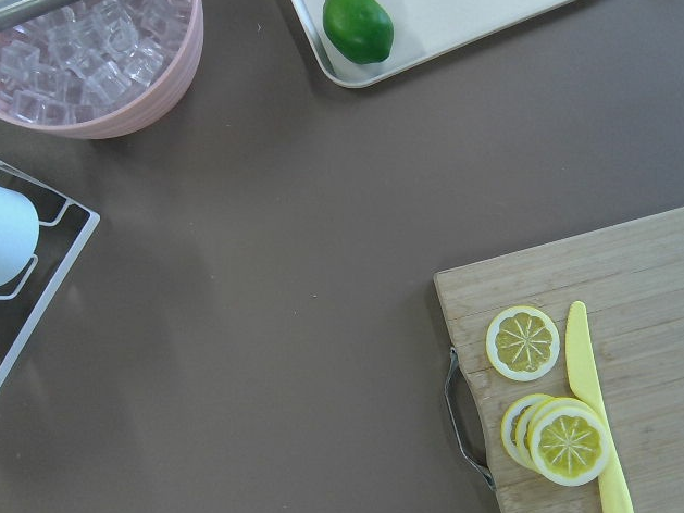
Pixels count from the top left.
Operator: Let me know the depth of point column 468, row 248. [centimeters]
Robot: Estimated at 43.4 centimeters.
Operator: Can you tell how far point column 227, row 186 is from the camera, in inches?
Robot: The camera is 17.8 inches from point column 227, row 186.
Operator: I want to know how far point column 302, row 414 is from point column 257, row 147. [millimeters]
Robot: Just about 237 millimeters.
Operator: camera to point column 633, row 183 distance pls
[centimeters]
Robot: It's 43.4 centimeters away.
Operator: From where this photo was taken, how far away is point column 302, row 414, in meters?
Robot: That's 0.422 meters.
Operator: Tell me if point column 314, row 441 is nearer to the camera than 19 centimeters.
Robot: no
